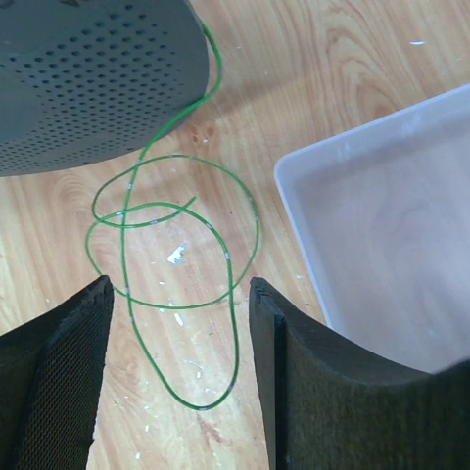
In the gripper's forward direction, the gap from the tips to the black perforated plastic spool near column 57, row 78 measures 3 centimetres.
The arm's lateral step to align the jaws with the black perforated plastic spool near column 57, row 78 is 4 centimetres left.
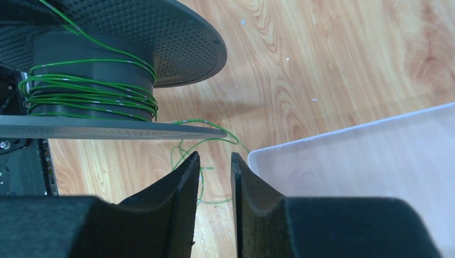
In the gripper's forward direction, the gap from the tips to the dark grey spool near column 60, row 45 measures 4 centimetres.
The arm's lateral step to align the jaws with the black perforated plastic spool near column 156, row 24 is 3 centimetres left.
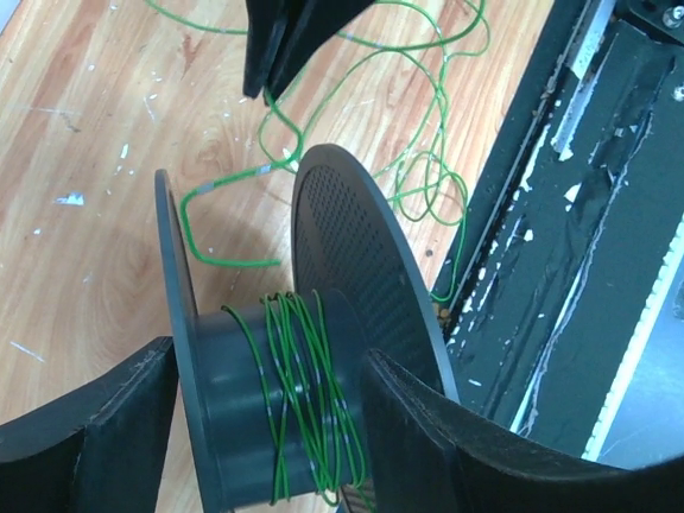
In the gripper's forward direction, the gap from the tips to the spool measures 4 centimetres.
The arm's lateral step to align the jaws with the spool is 3 centimetres right.
